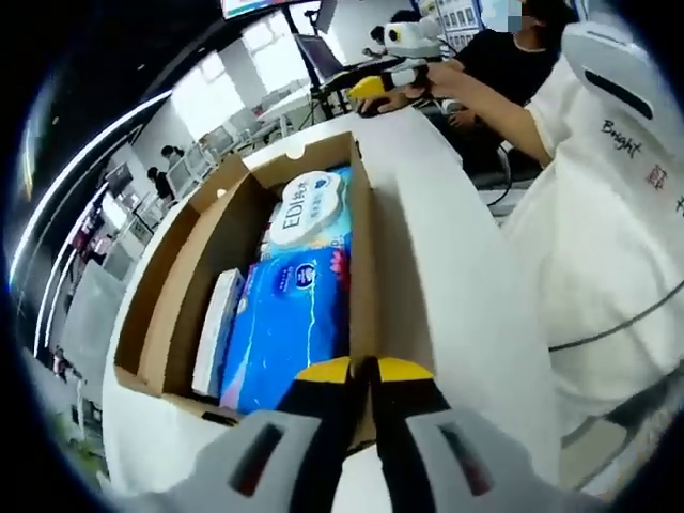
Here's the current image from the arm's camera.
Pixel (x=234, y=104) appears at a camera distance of 3315 millimetres.
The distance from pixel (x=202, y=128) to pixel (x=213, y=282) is 5448 millimetres.
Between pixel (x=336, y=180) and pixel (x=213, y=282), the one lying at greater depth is pixel (x=336, y=180).
